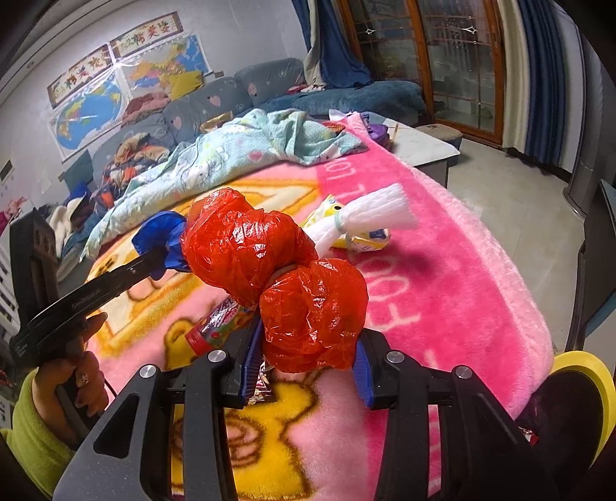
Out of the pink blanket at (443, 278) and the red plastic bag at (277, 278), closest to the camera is the red plastic bag.
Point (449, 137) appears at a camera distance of one hundred seventeen centimetres.
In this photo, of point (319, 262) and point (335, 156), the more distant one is point (335, 156).
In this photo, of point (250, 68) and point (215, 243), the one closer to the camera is point (215, 243).
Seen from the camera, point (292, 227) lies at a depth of twelve centimetres.
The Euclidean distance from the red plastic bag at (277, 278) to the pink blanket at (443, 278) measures eighteen centimetres.
